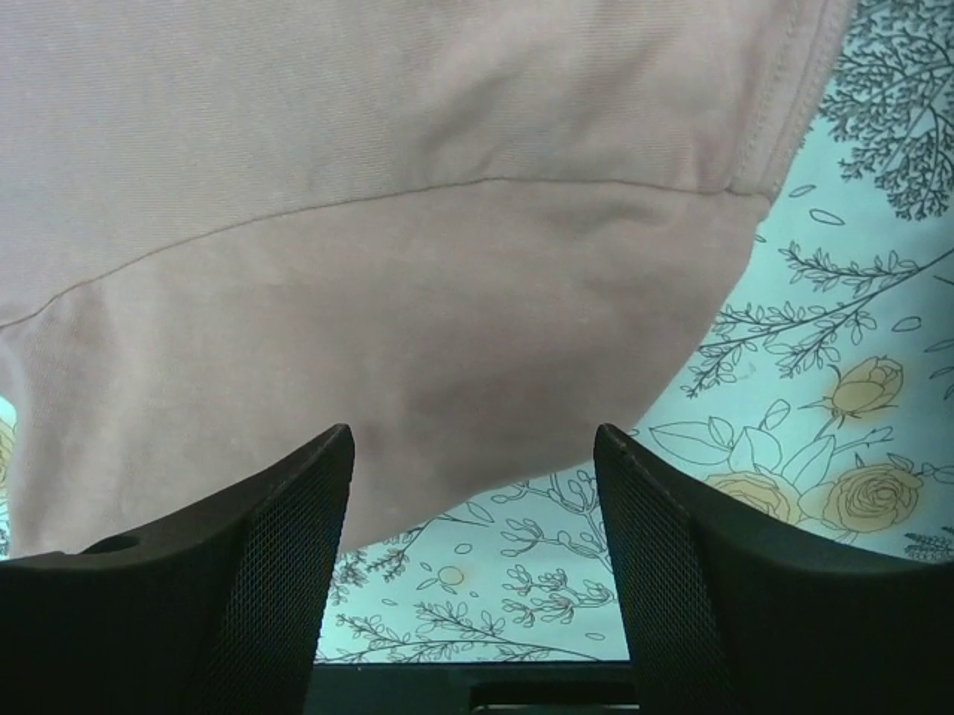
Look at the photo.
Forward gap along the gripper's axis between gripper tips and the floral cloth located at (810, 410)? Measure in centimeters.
1.7
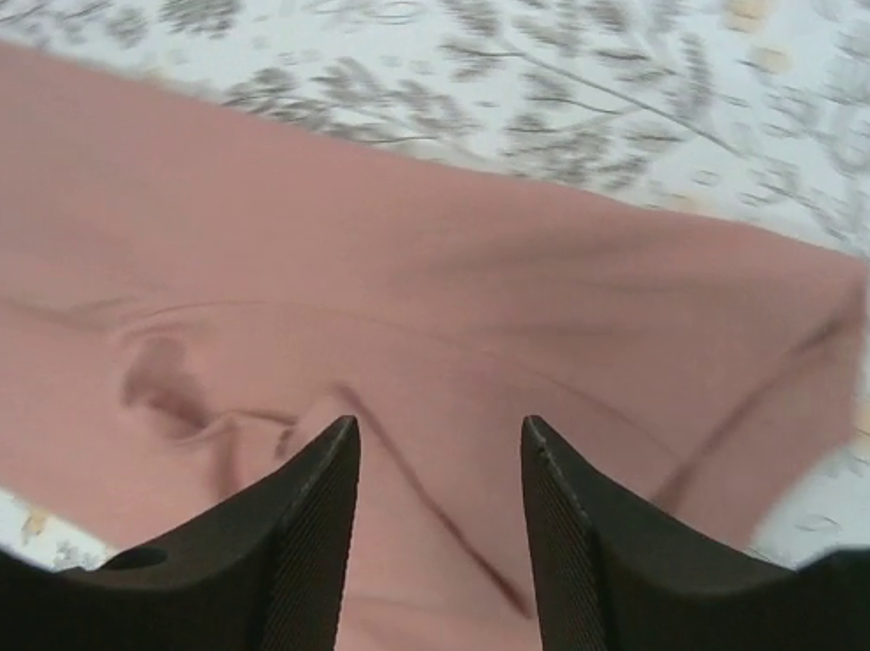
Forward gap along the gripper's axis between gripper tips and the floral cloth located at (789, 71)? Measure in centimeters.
12.9
